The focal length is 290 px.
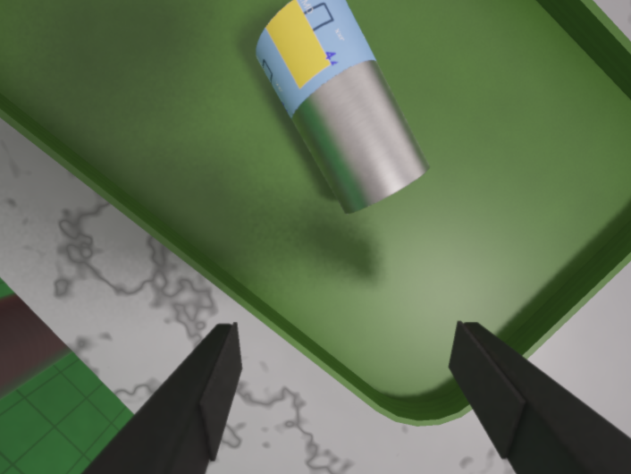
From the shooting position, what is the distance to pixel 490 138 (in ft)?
0.385

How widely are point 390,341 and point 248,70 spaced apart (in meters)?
0.128

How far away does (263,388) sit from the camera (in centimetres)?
13.8

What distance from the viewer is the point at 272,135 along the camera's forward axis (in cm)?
11.7

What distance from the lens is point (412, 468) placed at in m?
0.145

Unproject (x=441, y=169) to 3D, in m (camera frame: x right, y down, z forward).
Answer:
(0.052, -0.028, 0.119)

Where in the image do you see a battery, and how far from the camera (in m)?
(340, 101), 0.084 m

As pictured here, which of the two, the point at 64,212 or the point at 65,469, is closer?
the point at 64,212

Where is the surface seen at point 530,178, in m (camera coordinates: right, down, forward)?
(0.088, -0.024, 0.120)

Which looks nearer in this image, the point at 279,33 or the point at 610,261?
the point at 279,33

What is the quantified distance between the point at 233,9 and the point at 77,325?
0.151 m

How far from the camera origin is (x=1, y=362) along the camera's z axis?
244 millimetres

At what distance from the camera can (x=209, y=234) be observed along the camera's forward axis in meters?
0.123

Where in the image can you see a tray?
(271, 217)

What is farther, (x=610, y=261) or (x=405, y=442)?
(x=405, y=442)

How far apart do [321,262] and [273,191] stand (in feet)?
0.118

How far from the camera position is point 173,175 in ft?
0.392

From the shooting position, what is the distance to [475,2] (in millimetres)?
110
